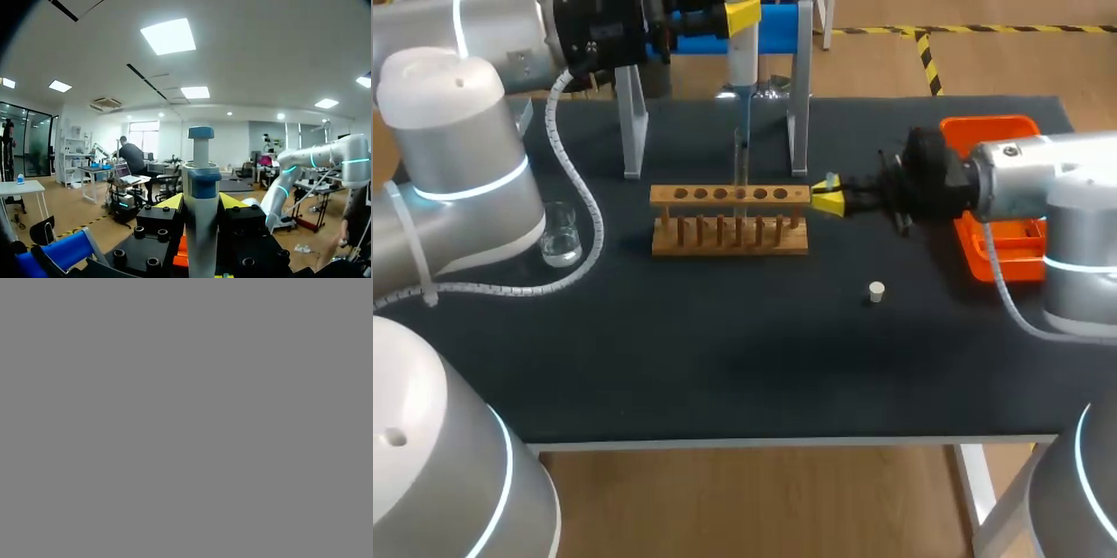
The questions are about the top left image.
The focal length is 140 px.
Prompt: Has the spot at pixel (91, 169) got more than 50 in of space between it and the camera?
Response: yes

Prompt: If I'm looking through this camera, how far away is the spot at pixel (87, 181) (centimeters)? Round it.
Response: 384 cm

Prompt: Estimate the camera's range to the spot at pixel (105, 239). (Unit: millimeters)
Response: 1285 mm

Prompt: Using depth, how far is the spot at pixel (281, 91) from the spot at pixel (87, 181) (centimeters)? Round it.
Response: 634 cm

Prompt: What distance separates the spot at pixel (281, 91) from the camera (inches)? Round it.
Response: 99 in

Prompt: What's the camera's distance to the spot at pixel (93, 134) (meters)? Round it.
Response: 4.42 m

